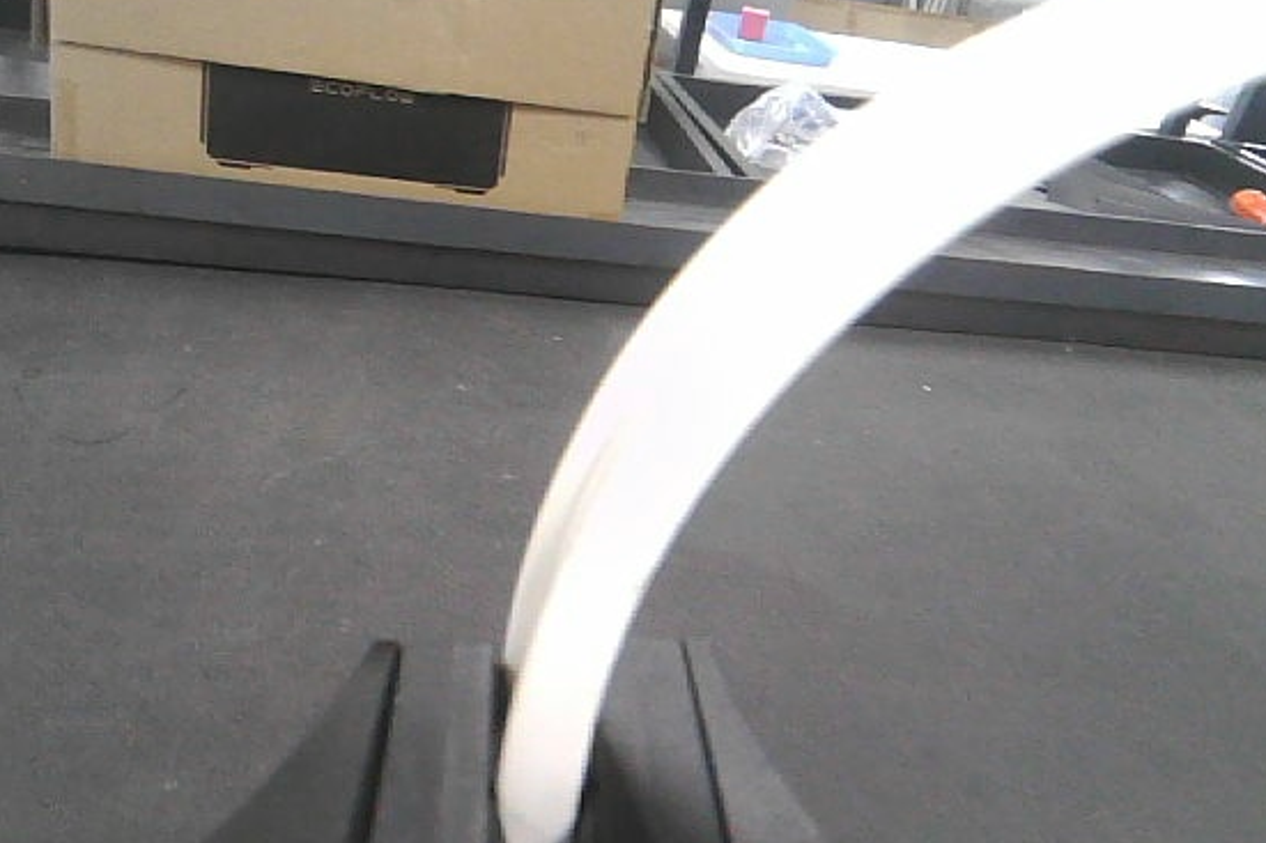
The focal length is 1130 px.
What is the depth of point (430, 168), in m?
0.93
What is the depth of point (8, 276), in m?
0.87
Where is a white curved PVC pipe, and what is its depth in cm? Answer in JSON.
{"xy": [1083, 70], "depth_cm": 8.4}
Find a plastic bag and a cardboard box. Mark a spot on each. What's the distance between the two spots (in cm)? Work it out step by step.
Plastic bag: at (786, 115), depth ~ 174.2 cm
Cardboard box: at (246, 35), depth ~ 86.2 cm
Offset in the image plane ~ 63.6 cm
Depth offset = 174.2 - 86.2 = 88.0 cm
Total distance = sqrt(offset in the image plane**2 + depth offset**2) = sqrt(63.6**2 + 88.0**2) = 108.6 cm
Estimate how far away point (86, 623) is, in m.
0.56
